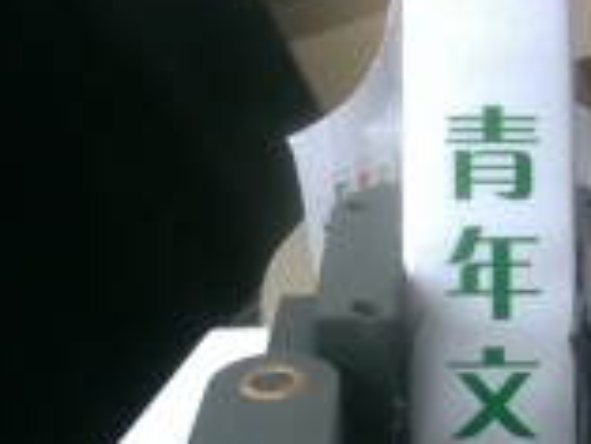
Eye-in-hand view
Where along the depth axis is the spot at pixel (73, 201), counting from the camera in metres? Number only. 1.58
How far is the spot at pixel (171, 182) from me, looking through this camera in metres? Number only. 1.75
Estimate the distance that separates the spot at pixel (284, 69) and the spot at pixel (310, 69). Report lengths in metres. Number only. 0.33
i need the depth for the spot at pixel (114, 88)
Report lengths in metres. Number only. 1.66
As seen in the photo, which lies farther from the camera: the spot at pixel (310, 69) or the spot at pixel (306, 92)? spot at pixel (310, 69)
